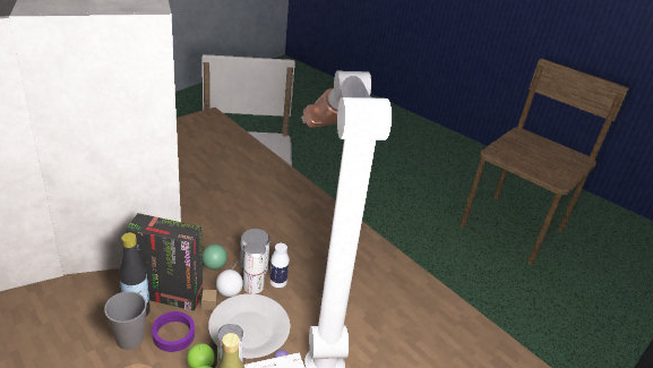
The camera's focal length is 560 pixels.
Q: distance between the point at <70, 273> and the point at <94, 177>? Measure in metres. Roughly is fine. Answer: ~0.3 metres
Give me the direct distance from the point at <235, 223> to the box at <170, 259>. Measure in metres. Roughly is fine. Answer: ~0.4 metres
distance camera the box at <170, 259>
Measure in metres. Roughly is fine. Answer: ~1.3 metres
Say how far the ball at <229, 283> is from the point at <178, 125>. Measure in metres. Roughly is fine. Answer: ~0.9 metres
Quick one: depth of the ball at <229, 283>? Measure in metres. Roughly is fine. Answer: ~1.4 metres
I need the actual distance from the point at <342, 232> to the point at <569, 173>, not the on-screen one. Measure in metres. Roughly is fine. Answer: ~2.1 metres
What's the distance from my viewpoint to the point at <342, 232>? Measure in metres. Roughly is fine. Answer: ~1.0 metres
